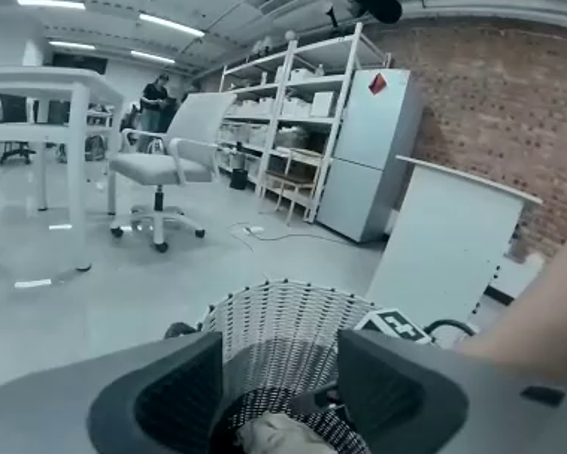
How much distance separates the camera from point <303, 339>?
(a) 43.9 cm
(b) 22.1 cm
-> a
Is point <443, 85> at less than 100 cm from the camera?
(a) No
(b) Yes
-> a
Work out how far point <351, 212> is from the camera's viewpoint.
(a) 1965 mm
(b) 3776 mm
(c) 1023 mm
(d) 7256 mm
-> a
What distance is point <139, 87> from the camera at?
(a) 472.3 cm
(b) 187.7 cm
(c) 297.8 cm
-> a
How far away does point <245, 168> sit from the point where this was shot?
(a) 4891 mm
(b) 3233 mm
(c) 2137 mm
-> b
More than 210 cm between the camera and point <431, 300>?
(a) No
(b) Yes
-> a
